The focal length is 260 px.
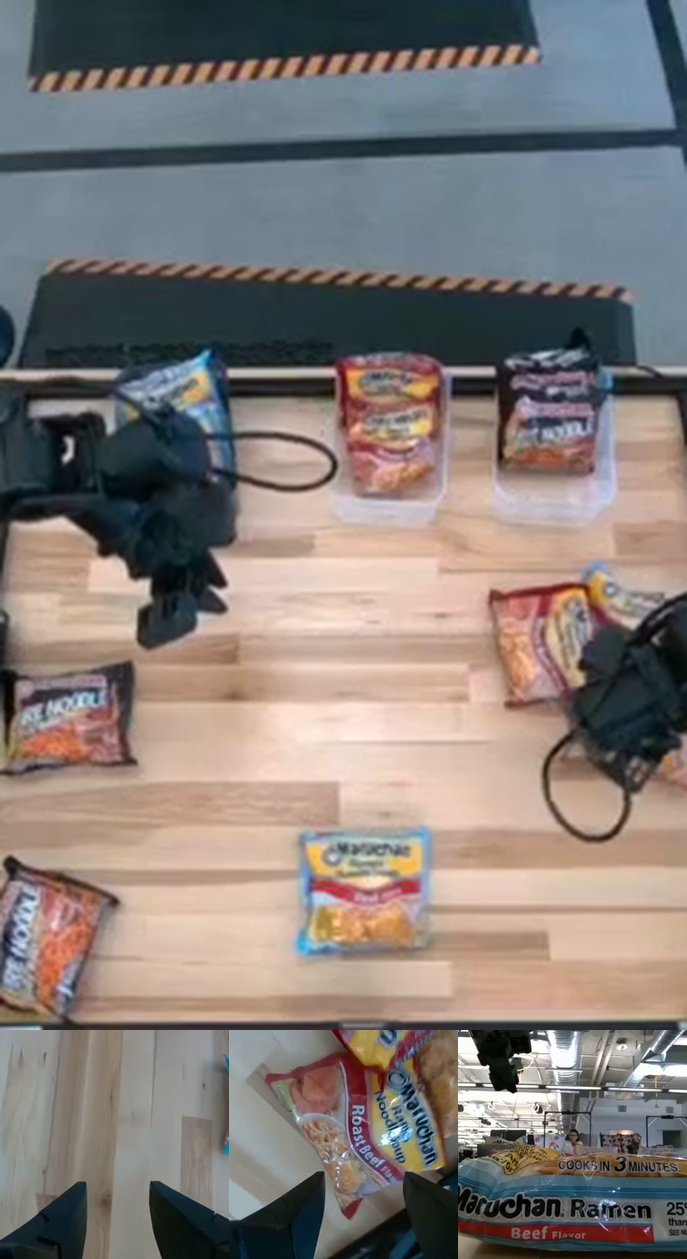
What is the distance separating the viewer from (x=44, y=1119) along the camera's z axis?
284 millimetres

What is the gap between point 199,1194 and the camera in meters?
0.333

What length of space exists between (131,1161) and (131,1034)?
169 mm

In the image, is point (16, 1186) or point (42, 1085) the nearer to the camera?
point (16, 1186)

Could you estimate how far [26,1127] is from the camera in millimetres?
275

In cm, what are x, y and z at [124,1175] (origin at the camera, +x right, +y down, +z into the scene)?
(1.0, 3.6, 30.4)

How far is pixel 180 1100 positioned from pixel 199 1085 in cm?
3.8

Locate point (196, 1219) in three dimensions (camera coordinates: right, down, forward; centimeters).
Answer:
(2.2, 2.1, 7.2)

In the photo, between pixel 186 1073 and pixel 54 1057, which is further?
pixel 186 1073

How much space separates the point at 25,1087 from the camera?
0.927ft

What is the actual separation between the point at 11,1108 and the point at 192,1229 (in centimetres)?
25.1

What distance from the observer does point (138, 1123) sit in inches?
12.68

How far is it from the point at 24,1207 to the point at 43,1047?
185mm

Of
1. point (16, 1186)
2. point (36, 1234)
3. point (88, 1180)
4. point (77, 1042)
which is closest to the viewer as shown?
point (36, 1234)

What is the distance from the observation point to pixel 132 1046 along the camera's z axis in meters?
0.340

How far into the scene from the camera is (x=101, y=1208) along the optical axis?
0.287 meters

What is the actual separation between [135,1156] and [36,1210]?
130 mm

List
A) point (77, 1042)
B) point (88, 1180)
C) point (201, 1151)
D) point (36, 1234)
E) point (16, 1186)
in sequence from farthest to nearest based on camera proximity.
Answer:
point (201, 1151), point (77, 1042), point (88, 1180), point (16, 1186), point (36, 1234)

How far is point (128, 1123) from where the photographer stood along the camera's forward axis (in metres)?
0.318

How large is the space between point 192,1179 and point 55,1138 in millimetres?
180

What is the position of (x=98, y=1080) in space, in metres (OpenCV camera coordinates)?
(-0.020, -0.078, 0.315)

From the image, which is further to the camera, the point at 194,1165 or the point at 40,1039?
the point at 194,1165

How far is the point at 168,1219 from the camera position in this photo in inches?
3.39
